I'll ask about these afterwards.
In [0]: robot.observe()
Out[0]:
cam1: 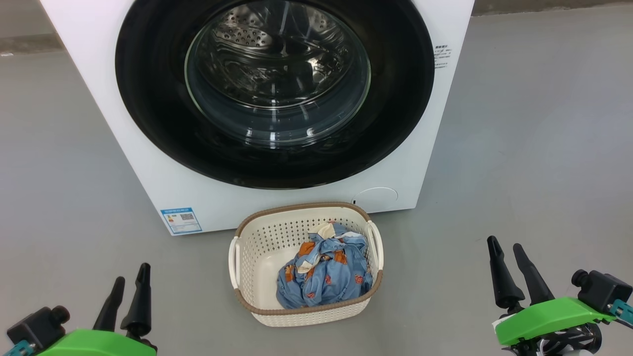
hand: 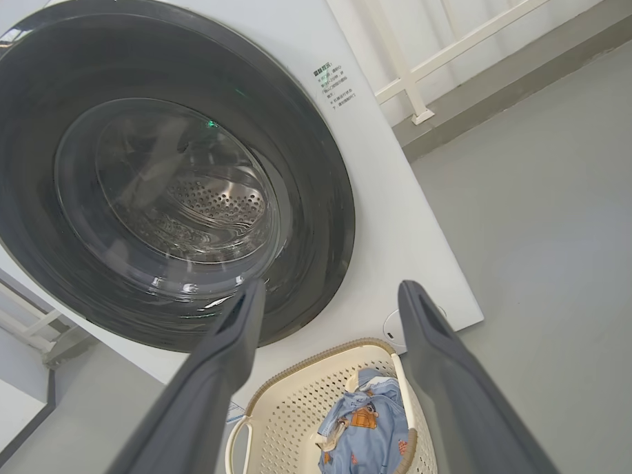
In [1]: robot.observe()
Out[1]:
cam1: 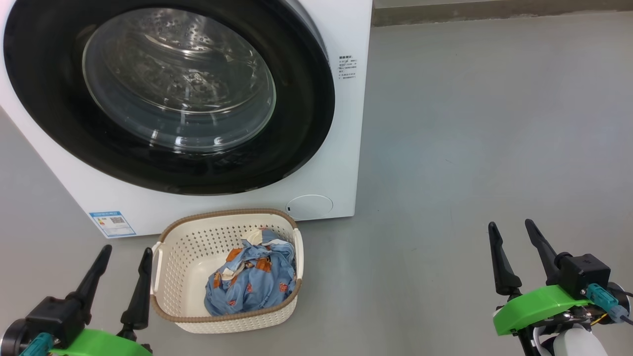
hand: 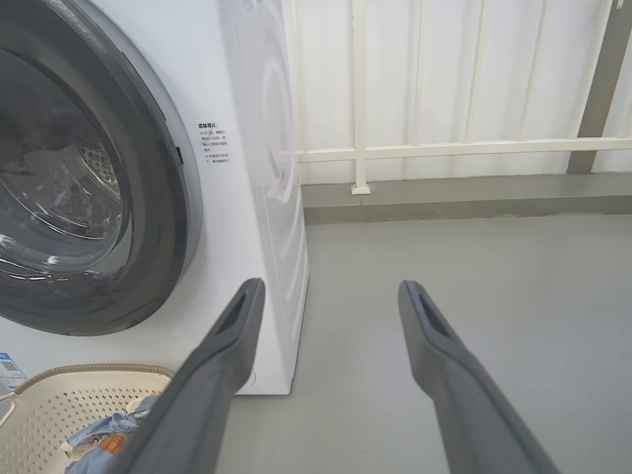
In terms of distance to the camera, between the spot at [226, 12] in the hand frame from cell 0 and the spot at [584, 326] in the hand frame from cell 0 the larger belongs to the spot at [584, 326] in the hand frame from cell 0.
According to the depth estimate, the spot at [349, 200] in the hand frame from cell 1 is 116.9 centimeters from the camera.
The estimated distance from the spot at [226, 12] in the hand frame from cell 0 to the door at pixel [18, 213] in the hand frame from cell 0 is 35.5 centimeters.
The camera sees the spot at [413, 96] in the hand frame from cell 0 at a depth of 109.0 centimeters.
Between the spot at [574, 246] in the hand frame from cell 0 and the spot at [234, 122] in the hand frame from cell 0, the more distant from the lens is the spot at [574, 246] in the hand frame from cell 0.
